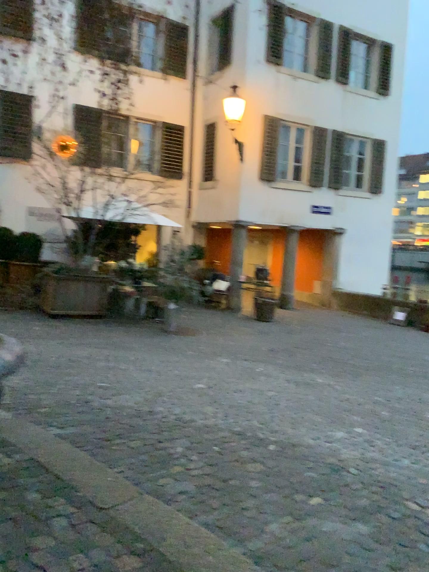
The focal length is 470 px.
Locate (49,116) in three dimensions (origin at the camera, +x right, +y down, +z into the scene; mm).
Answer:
(-1252, -1245, 3607)

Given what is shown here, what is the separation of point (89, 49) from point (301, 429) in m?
3.43

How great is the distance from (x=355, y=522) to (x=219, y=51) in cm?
292

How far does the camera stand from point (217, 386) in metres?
4.98

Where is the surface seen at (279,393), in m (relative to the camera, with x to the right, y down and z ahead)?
(0.68, 1.17, 4.88)

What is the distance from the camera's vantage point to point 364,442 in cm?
373

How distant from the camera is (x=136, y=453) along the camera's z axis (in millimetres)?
3334

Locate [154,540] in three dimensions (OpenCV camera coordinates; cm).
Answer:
(-28, 121, 219)

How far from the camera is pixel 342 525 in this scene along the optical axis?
2650 mm

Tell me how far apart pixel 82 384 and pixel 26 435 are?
1.47 metres

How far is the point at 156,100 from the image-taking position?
3.27 m

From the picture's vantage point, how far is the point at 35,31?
3.43 metres

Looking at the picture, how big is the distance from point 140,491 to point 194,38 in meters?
2.77

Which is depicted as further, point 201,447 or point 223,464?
point 201,447

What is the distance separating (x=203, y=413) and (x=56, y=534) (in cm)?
209

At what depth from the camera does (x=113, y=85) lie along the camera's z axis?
11.5 ft

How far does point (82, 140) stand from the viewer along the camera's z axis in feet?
12.1

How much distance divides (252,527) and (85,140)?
9.63 feet

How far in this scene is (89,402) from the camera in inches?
165
